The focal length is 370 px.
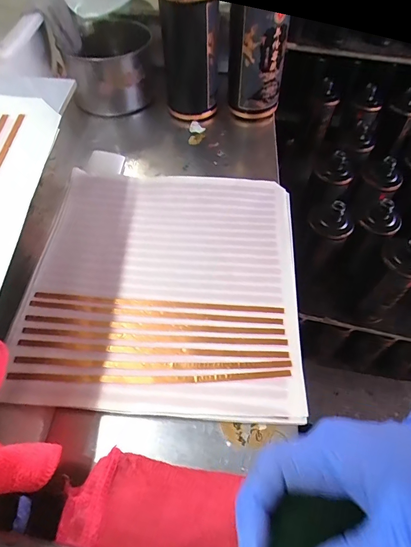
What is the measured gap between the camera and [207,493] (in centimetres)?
25.0

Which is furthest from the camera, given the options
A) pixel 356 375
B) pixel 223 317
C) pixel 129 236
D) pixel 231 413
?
pixel 356 375

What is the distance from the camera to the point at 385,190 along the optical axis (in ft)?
2.404

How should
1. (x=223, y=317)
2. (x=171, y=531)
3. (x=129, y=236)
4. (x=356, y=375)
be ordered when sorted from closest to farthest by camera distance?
(x=171, y=531), (x=223, y=317), (x=129, y=236), (x=356, y=375)

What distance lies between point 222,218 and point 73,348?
0.738 ft

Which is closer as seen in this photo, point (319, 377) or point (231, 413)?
point (231, 413)

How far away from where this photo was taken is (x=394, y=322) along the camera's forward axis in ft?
2.342

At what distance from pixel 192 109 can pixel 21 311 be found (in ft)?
1.330

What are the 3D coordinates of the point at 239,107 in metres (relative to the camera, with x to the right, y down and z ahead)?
(0.054, -0.264, 0.588)

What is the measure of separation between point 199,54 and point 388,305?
1.725ft

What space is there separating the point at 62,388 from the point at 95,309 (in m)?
0.084

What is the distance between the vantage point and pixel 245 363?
0.345 metres

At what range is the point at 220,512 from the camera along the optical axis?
0.796 feet

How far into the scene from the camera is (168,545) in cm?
23.0

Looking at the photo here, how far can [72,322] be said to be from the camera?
0.372 m

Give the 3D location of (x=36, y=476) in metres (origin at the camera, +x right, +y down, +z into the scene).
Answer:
(-0.102, 0.123, 0.224)

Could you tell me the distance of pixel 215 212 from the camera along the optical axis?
460 millimetres

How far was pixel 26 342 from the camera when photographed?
0.355 metres

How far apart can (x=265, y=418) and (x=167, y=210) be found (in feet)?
0.894

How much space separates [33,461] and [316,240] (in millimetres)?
560

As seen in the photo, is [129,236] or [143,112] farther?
[143,112]

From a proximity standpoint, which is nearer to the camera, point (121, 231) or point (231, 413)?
point (231, 413)

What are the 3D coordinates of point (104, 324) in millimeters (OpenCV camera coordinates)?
(-101, 51, 372)
